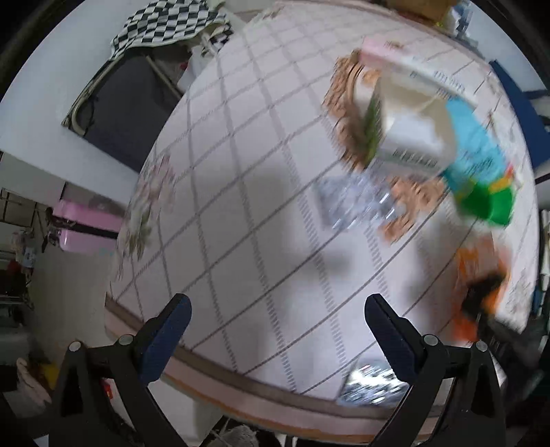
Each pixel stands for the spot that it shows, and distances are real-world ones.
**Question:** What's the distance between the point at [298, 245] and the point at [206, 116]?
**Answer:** approx 23.5 cm

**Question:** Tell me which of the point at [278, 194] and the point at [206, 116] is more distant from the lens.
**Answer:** The point at [206, 116], by depth.

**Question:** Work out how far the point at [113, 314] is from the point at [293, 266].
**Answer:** I'd say 28.1 cm.

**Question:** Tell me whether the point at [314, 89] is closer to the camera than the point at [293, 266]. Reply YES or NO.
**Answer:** NO

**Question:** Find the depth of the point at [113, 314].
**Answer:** It's roughly 23.0 cm from the lens.

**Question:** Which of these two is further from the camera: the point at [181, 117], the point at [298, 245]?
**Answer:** Looks like the point at [181, 117].

